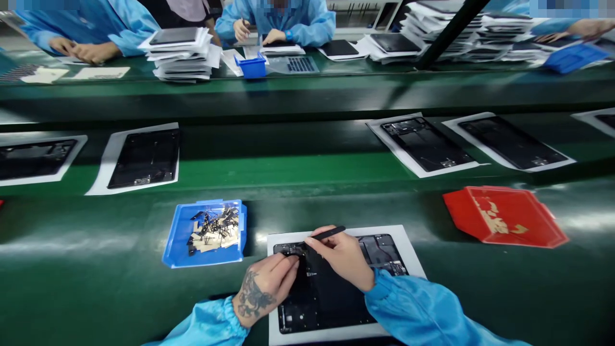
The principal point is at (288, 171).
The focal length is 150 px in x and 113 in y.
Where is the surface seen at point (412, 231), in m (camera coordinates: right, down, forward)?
(0.264, 0.169, 0.324)

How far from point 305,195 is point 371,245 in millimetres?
186

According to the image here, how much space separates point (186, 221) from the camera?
305mm

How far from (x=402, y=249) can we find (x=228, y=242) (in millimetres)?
343

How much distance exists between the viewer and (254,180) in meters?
0.40

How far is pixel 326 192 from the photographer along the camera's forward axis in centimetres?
36.9

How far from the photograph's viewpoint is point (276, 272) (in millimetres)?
235

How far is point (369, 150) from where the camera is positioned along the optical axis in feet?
1.57

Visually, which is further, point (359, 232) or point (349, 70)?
point (349, 70)

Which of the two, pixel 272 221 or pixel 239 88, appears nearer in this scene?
pixel 272 221

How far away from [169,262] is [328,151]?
1.589 feet

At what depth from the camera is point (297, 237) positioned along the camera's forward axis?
306mm

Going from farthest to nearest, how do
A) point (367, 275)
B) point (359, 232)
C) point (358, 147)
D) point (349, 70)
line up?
point (349, 70) > point (358, 147) > point (359, 232) > point (367, 275)

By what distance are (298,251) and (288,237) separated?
0.118 feet

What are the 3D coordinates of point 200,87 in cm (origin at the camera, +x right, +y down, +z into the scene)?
(-38.2, -48.5, 66.4)

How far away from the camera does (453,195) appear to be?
340 millimetres

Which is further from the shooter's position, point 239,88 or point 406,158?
point 239,88

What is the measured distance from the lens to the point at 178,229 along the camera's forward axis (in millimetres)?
284

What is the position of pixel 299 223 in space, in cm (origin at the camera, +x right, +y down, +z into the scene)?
(2.5, 15.2, 33.8)

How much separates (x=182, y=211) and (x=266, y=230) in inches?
6.98

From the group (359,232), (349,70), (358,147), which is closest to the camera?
(359,232)

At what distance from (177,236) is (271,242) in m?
0.18

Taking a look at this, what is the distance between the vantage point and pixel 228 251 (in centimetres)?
29.6
